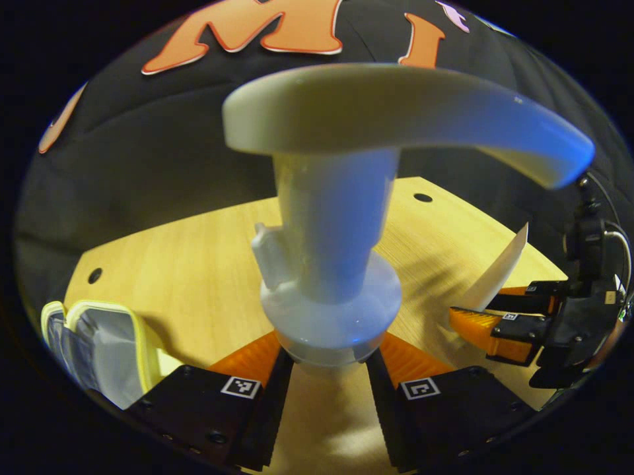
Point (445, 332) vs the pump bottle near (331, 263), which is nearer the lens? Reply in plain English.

It's the pump bottle near (331, 263).

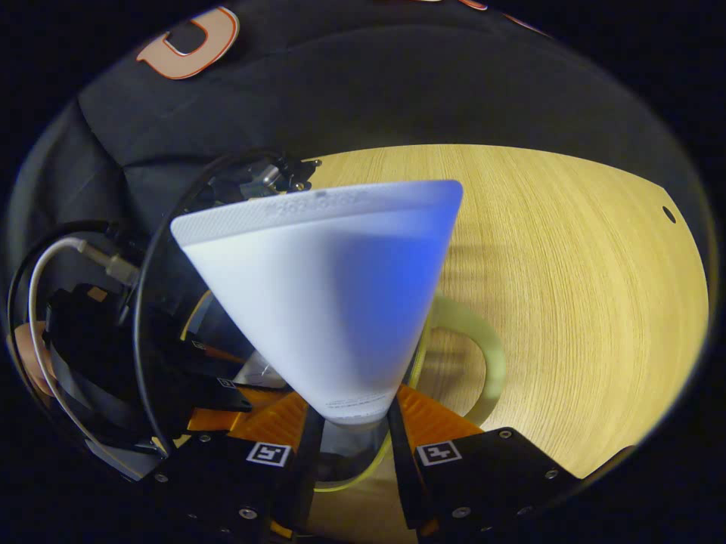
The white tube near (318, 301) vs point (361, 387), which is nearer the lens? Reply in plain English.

It's the white tube near (318, 301).

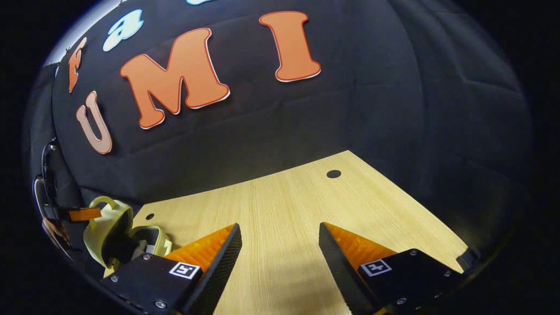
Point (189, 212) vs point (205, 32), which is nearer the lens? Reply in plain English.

It's point (205, 32).

